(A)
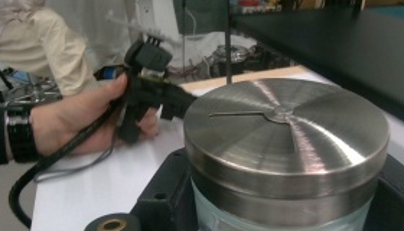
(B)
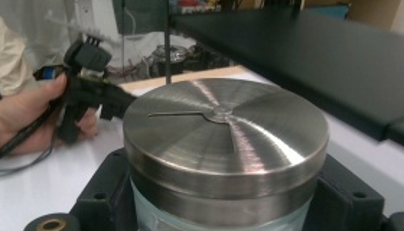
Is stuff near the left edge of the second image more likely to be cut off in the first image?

no

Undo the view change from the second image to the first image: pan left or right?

right

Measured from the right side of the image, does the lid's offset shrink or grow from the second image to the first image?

shrink

